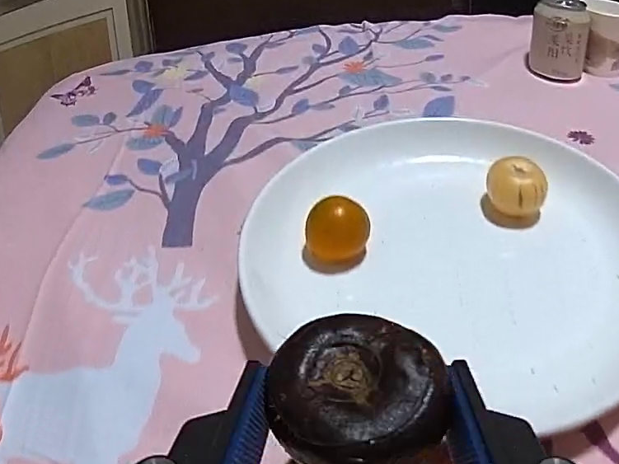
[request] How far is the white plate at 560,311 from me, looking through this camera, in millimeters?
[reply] 272 millimeters
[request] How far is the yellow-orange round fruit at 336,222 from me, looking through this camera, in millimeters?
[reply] 287 millimeters
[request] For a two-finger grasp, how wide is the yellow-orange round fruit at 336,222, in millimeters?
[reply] 38 millimeters
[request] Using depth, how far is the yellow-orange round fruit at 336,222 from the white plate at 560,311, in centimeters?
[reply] 13.8 centimeters
